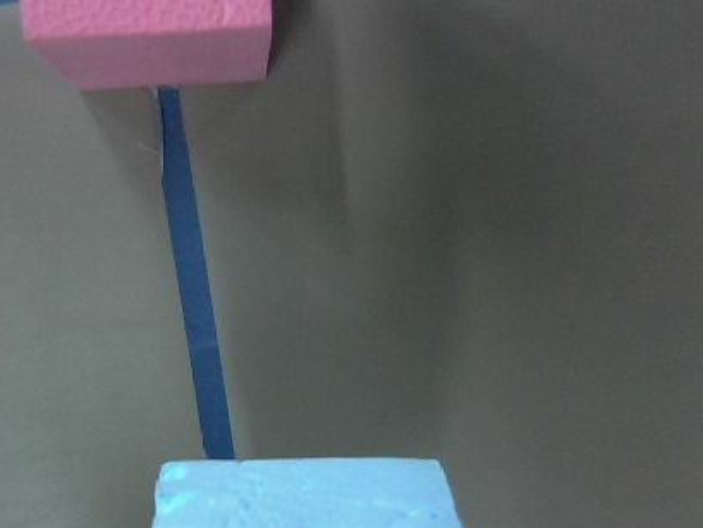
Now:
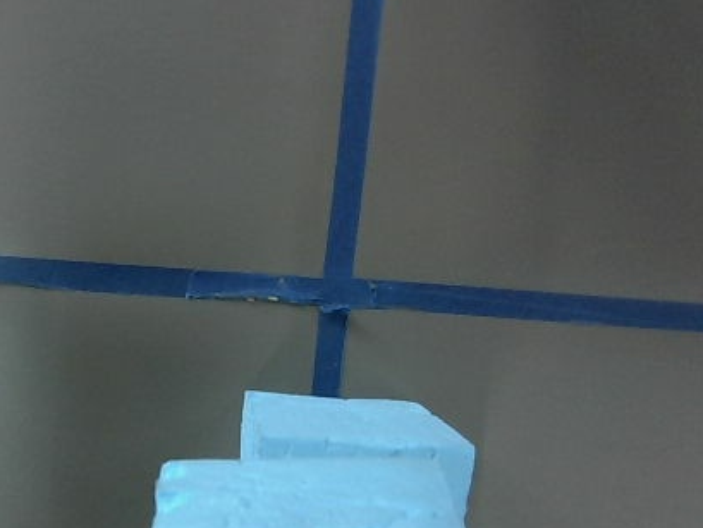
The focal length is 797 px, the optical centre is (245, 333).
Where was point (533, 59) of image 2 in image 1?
out of view
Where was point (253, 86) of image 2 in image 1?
out of view
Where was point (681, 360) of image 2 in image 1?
out of view
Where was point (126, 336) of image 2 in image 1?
out of view
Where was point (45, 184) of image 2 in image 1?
out of view
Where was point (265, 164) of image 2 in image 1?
out of view
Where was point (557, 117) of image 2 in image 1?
out of view
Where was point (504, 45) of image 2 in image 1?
out of view
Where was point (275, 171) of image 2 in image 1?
out of view
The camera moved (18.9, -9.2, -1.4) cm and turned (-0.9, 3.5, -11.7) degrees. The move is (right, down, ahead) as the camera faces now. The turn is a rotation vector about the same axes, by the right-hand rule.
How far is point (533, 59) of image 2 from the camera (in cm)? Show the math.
In image 1: out of view, so can't triangulate
Estimated depth ≈ 26.3 cm
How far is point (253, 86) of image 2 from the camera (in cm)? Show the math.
In image 1: out of view, so can't triangulate
Estimated depth ≈ 26.0 cm
